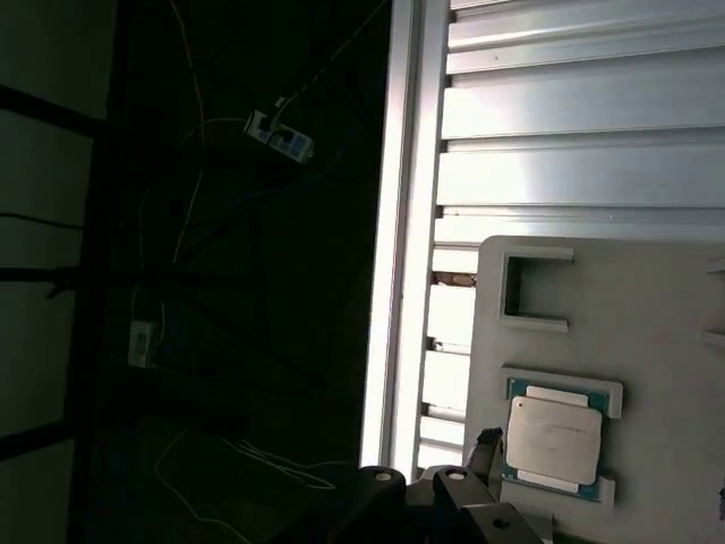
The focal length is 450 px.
[INFO] depth of the spot at <403, 401>: 0.3 metres.
[INFO] range to the cpu @ <551, 441>: 0.2 metres.
[INFO] the spot at <39, 84> depth (from camera): 1.4 metres.
[INFO] sensor-to-spot at <313, 515> distance: 0.1 metres.
[INFO] the cpu @ <551, 441> distance from the spot at <211, 326>: 1.4 metres.
